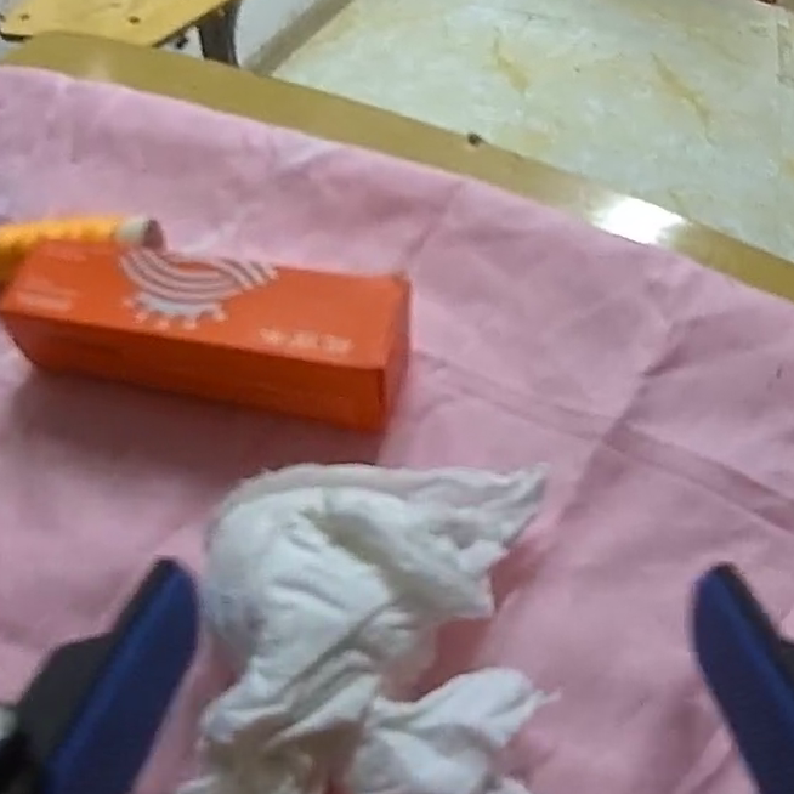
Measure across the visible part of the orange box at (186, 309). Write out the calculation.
Physical size ≈ 3.0 cm
Edges: (170, 393), (196, 257)
Size in pixels = √((196 - 170)² + (393 - 257)²) = 138 px
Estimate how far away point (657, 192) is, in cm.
139.6
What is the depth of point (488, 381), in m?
0.163
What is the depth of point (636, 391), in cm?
15.9
